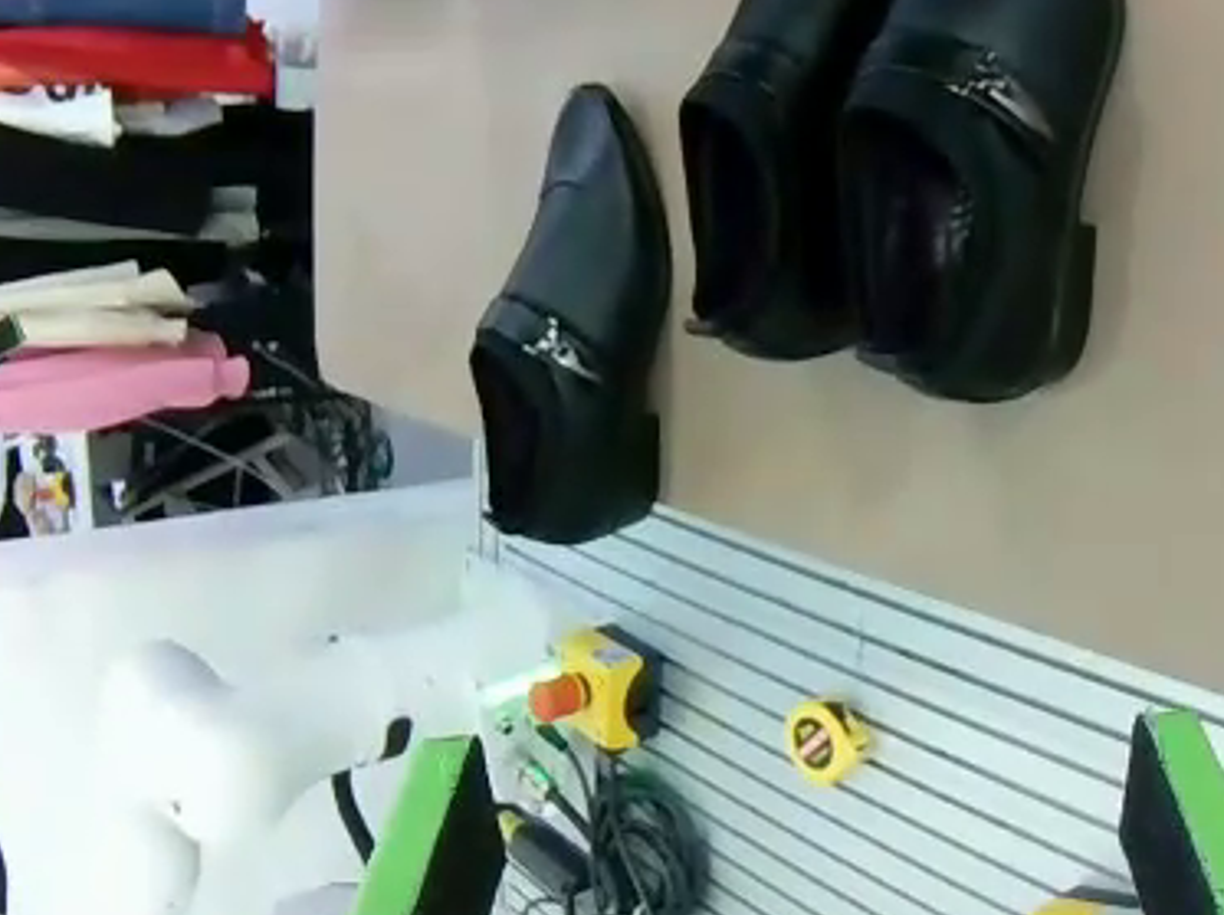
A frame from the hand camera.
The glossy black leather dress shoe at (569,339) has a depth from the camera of 66.6 cm.
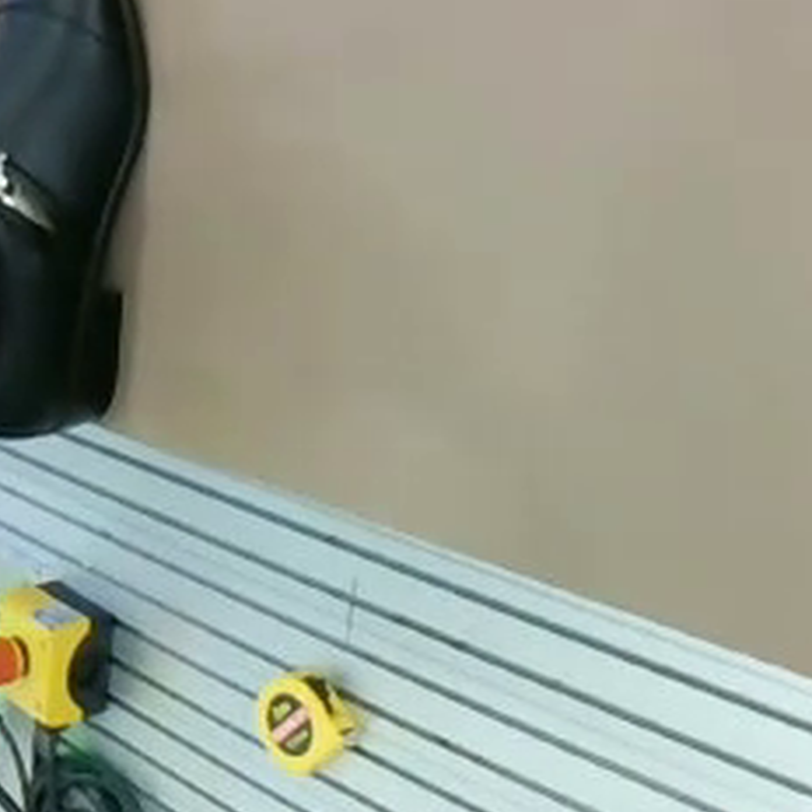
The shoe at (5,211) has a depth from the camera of 55.6 cm.
